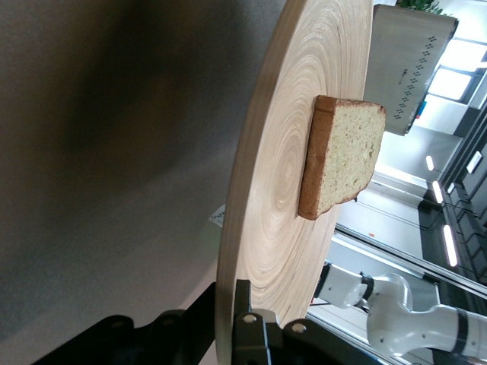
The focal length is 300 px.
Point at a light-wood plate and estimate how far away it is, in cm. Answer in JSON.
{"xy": [316, 56], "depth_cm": 18.0}
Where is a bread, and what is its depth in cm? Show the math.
Position in the image: (347, 127)
Edge pixels: (334, 204), (352, 101)
Apparent size = √((352 − 334)² + (204 − 101)²) = 105 px
Physical size ≈ 8.4 cm
Distance from the camera = focal length × physical size / apparent size = 300 × 8.4 / 105 = 24.0 cm
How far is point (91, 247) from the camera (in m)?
0.158
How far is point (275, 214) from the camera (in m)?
0.191
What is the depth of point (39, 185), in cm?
11.8
